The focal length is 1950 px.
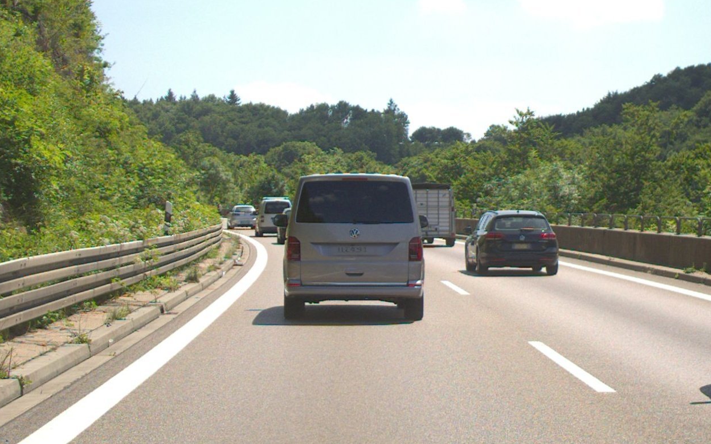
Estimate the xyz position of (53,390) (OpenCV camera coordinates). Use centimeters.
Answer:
(-246, 136, 1593)

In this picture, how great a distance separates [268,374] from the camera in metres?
17.6

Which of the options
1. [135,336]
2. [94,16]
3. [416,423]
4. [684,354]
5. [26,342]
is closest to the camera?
[416,423]

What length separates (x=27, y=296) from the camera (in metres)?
19.6

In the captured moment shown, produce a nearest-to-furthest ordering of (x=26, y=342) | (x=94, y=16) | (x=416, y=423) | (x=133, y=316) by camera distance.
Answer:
(x=416, y=423) → (x=26, y=342) → (x=133, y=316) → (x=94, y=16)

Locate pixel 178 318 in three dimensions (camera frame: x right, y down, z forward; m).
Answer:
(-2.35, 1.27, 25.97)

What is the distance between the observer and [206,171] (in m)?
75.7

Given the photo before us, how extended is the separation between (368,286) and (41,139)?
9906 millimetres

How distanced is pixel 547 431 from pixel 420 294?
37.7 feet

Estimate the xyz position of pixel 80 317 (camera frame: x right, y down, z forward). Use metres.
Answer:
(-3.17, 1.09, 22.54)

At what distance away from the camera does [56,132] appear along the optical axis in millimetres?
33283

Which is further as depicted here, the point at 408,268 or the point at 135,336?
the point at 408,268

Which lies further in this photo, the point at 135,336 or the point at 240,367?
the point at 135,336

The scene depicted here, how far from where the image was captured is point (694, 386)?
16.6 m

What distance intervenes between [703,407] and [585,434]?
2.17m

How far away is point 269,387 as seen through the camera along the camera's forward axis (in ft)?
53.2

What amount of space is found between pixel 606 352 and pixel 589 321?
575cm

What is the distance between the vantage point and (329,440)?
12.7 metres

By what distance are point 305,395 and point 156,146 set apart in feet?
183

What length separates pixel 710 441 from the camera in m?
12.8

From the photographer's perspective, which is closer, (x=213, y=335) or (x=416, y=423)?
(x=416, y=423)

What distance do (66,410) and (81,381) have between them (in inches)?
92.2

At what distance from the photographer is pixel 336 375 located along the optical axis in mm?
17438
